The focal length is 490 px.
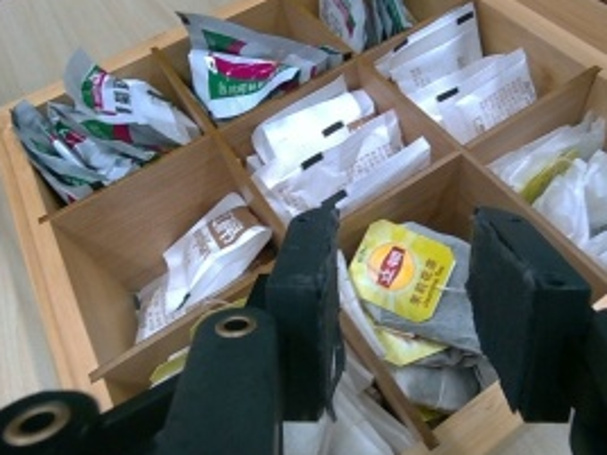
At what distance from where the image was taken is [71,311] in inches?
6.59

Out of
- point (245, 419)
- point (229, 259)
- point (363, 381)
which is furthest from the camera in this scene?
point (229, 259)

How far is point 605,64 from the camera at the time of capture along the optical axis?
181 mm

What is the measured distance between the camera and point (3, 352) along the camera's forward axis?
25.4cm

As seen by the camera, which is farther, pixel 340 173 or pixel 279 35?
pixel 279 35

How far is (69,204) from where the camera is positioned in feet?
0.701

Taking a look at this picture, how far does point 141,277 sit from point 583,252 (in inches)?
7.32

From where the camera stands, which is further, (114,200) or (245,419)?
(114,200)

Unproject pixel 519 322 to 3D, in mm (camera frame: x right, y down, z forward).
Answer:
(32, 14, 70)

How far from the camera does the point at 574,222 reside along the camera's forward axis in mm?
148

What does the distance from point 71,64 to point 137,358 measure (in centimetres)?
13.3

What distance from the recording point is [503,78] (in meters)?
0.205

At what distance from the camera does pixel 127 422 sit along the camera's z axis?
67 millimetres

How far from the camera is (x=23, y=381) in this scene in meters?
0.243

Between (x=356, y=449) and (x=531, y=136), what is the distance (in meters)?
0.132

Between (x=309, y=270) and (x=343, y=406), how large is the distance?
8.3 cm

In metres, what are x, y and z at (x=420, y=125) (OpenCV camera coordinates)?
(0.045, -0.040, 0.186)

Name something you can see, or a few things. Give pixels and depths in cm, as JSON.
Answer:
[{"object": "yellow-labelled tea bag", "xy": [404, 275], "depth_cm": 16.3}]
